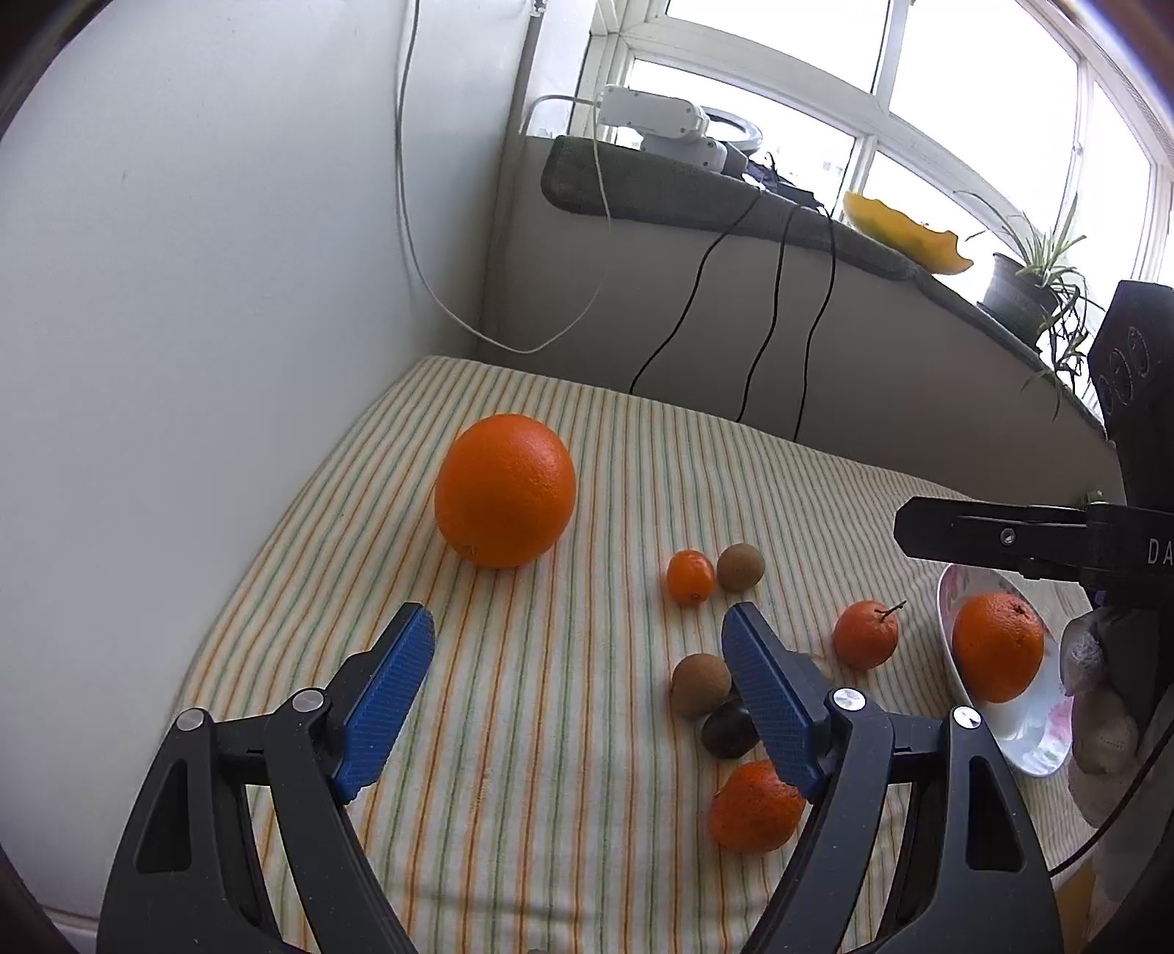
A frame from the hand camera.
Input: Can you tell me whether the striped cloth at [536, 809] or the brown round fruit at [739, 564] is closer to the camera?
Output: The striped cloth is closer.
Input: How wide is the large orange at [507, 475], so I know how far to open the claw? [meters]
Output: Somewhere near 0.060m.
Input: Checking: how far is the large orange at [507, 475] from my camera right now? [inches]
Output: Looks like 7.2in.
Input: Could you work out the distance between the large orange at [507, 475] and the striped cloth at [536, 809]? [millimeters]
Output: Just about 131mm.
